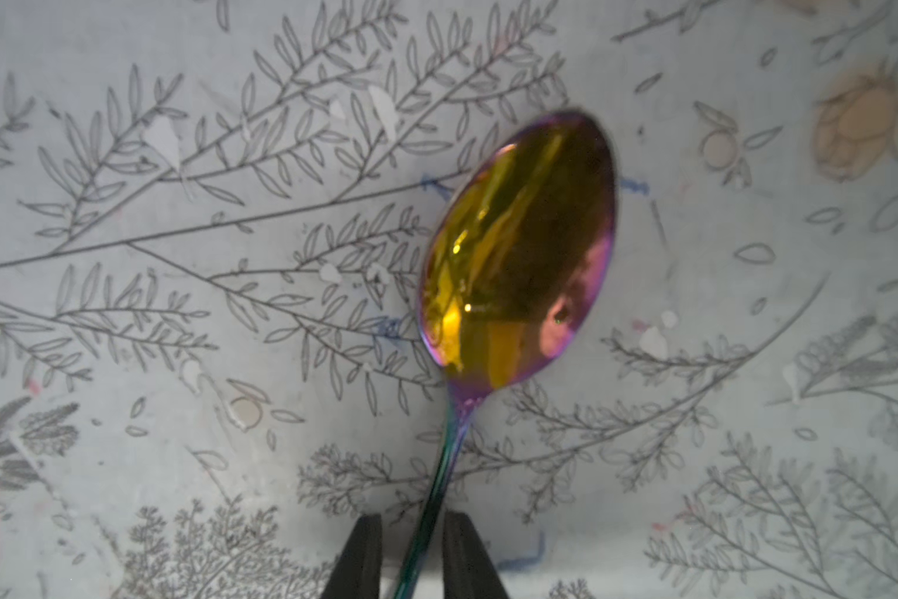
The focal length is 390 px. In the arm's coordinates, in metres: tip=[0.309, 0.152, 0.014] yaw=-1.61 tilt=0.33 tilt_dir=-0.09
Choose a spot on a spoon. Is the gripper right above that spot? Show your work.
Spoon: at (489, 351)
Where the gripper would land: (414, 531)
Error right in the image ≈ 0.014 m
Error up in the image ≈ 0.046 m
Image right, in the arm's axes = (cos(yaw), sin(yaw)) = (cos(-1.61), sin(-1.61)) = (-0.039, -0.999)
Image up, in the arm's axes = (-sin(yaw), cos(yaw)) = (0.999, -0.039)
Move = error right * image right + error up * image up = 0.014 * (-0.039, -0.999) + 0.046 * (0.999, -0.039) = (0.045, -0.016) m
Goal = tip + move = (0.309, 0.152) + (0.045, -0.016) = (0.354, 0.136) m
Distance to move = sqrt(0.045^2 + (-0.016)^2) = 0.048 m
Lined up (within 0.02 m)? 0.048 >= 0.02, so no
